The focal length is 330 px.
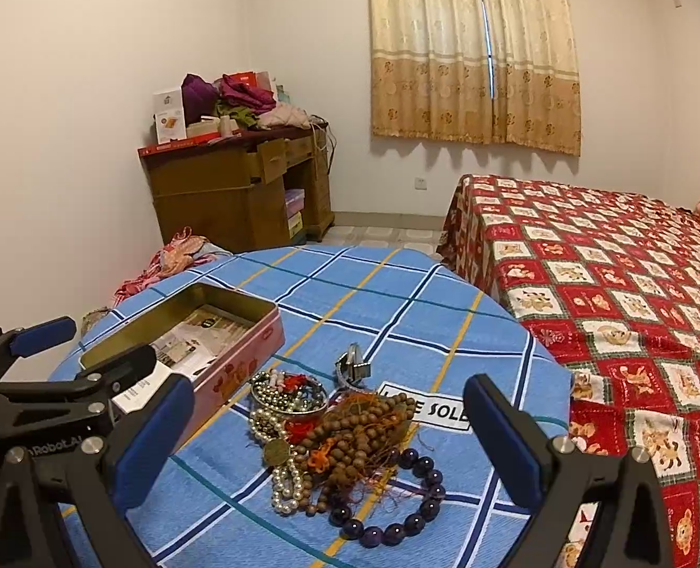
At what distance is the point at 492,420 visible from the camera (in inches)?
3.34

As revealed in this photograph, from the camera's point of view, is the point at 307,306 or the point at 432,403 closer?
the point at 432,403

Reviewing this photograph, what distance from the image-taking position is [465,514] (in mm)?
161

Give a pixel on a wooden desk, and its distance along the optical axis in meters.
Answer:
(230, 188), 1.222 meters

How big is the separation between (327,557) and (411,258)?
0.432m

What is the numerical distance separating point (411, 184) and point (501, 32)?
4.316 feet

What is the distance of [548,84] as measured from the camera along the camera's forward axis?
4.971ft

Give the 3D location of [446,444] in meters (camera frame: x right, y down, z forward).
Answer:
(0.077, 0.124, 0.221)

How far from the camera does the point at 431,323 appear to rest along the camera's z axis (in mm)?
357

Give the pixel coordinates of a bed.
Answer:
(625, 267)

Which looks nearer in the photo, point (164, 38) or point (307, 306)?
point (307, 306)

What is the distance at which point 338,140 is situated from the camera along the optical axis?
2131mm

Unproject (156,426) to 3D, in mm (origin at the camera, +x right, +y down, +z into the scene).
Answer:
(-53, 40, 72)

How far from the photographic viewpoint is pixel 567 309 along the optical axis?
0.378 meters

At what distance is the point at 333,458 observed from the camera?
0.635 ft

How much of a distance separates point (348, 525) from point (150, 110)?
1.704 m

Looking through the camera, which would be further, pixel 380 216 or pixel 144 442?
pixel 380 216

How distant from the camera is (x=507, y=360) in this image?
0.276m

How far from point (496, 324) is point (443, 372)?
102 millimetres
